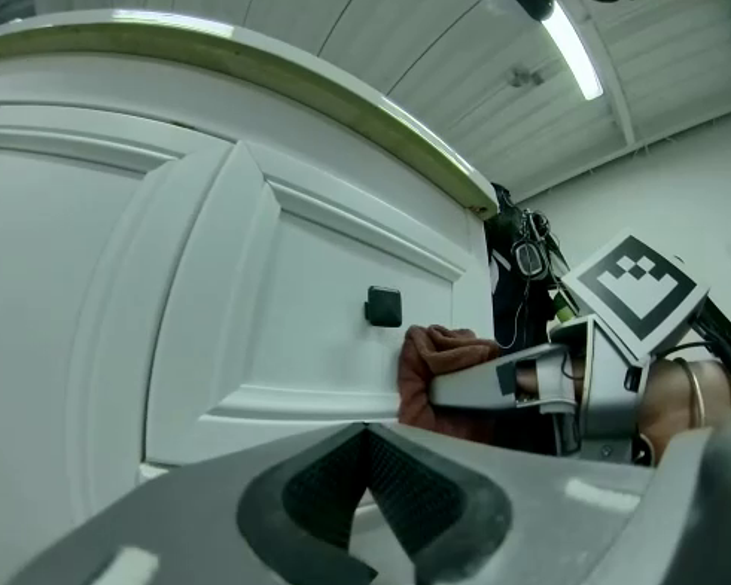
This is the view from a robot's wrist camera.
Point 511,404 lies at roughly 11.0 cm from the camera.
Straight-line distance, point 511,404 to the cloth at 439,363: 5.5 cm.
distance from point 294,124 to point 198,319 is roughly 19.7 cm
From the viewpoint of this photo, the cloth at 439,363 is 15.1 cm away.
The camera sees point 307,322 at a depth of 15.1 cm.
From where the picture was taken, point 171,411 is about 8.8 cm away.
